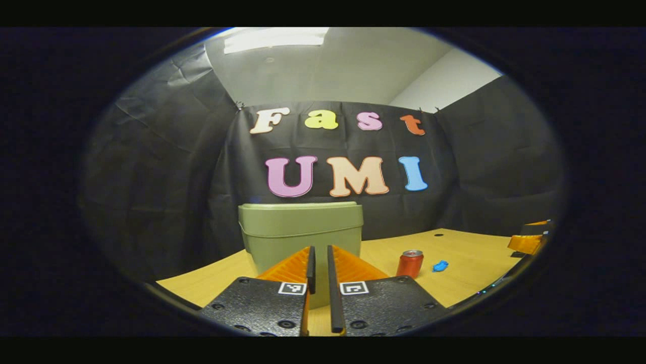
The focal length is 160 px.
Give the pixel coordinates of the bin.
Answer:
(302, 233)

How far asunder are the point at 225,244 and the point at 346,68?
97.54 inches

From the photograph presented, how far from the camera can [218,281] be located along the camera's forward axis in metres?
0.32

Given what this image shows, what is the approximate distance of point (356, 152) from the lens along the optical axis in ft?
3.10

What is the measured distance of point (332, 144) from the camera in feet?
3.14

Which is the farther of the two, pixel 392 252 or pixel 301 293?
pixel 392 252

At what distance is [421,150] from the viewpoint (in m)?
0.95

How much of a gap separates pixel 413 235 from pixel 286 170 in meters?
0.91

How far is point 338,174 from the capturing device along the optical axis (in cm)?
91.5

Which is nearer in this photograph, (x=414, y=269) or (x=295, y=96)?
(x=414, y=269)

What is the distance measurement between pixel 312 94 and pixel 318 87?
0.657 ft

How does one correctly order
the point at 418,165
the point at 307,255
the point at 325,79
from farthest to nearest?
1. the point at 325,79
2. the point at 418,165
3. the point at 307,255

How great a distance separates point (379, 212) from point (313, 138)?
2.149ft

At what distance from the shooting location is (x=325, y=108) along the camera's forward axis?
102.6 centimetres

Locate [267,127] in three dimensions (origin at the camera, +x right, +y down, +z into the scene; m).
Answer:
(-0.382, -0.449, 0.987)

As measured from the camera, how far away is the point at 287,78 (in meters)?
1.69

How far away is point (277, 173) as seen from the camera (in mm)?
916

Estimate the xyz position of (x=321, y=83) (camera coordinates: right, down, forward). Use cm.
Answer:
(-1.5, -165.1, 184.8)
